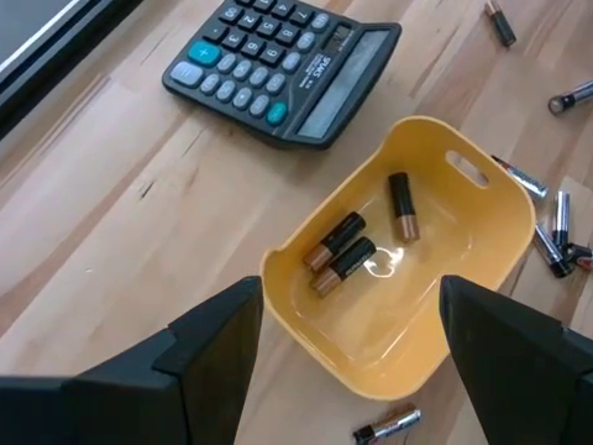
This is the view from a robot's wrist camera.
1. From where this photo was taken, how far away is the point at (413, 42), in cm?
33.4 cm
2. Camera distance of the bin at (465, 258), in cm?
27.1 cm
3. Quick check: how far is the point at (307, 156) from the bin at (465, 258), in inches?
5.3 in
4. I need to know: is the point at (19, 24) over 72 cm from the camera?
no
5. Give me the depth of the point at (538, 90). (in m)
0.324 m
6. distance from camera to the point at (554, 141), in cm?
30.9 cm
